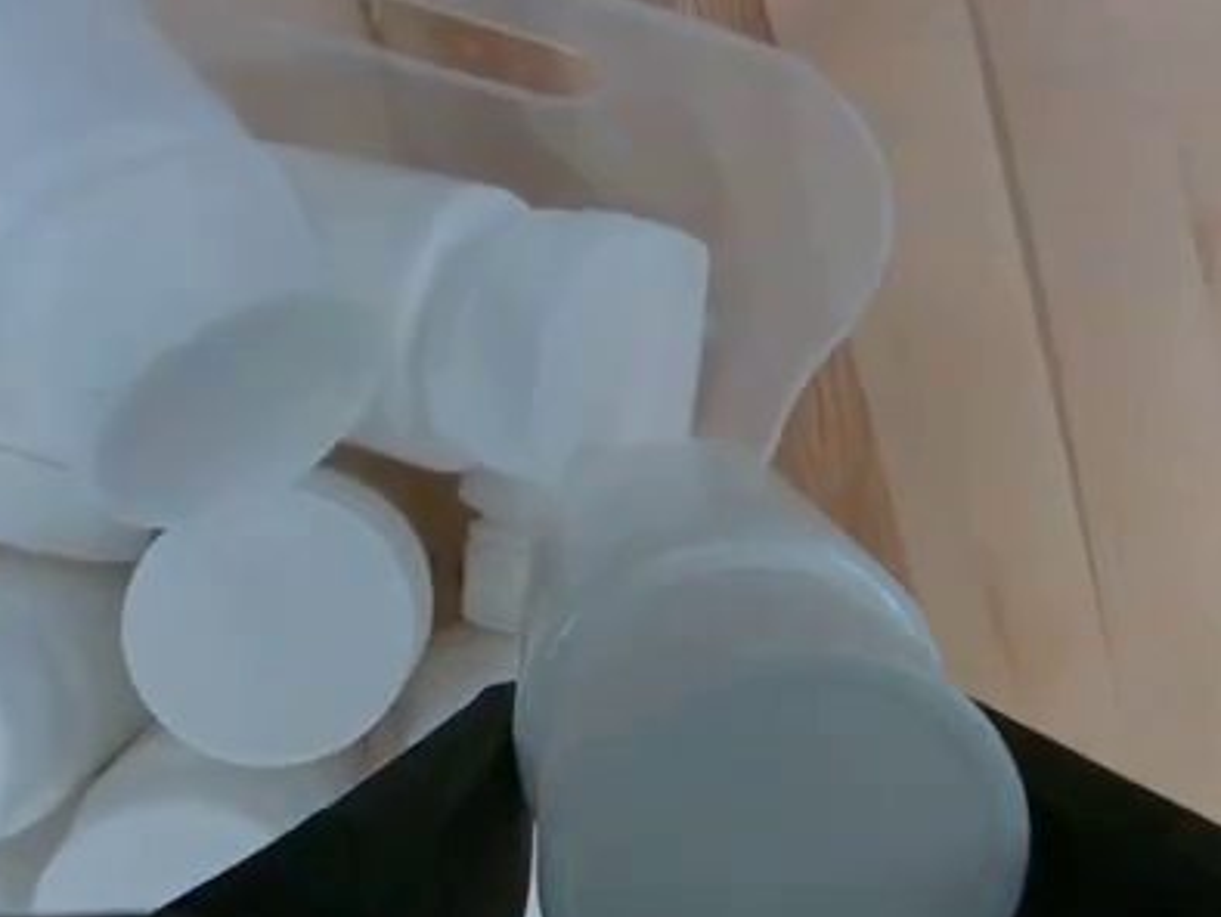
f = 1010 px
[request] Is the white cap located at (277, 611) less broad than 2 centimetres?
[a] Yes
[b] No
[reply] b
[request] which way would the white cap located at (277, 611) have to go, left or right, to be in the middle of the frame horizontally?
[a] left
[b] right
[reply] b
